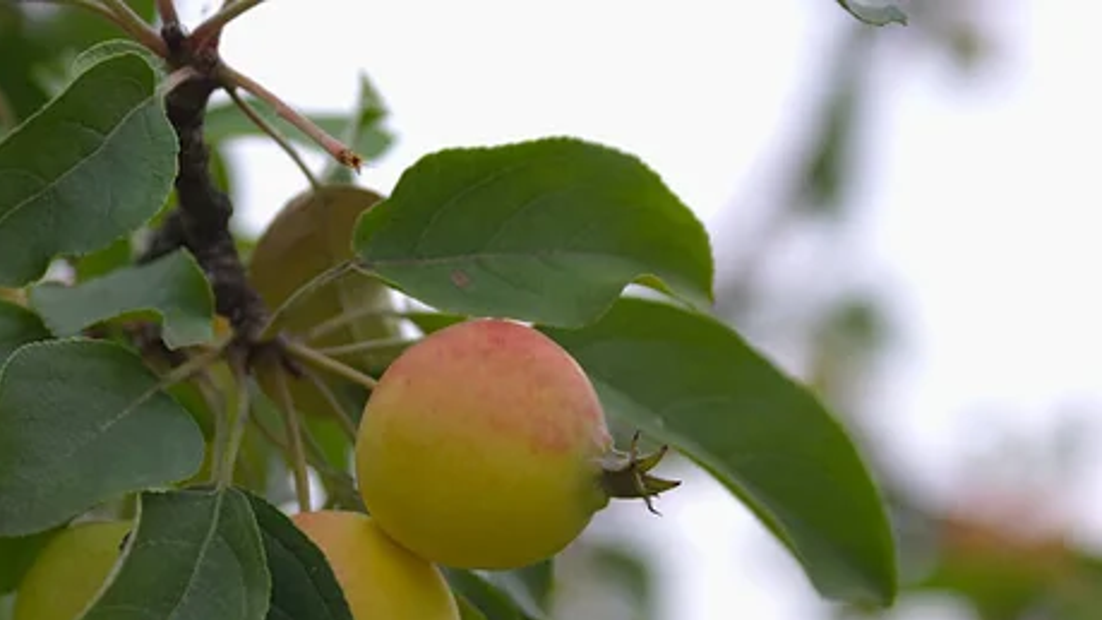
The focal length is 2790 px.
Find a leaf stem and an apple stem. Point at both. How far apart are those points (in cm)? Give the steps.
Leaf stem: pixel (291, 116), depth ~ 39.0 cm
Apple stem: pixel (294, 438), depth ~ 40.9 cm
Difference in the image plane ~ 4.5 cm
Depth difference = 40.9 - 39.0 = 1.9 cm
Straight-line distance = sqrt(difference in the image plane**2 + depth difference**2) = sqrt(4.5**2 + 1.9**2) = 4.9 cm
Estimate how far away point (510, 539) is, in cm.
36.9
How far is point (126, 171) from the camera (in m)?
0.373
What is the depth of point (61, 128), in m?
0.373
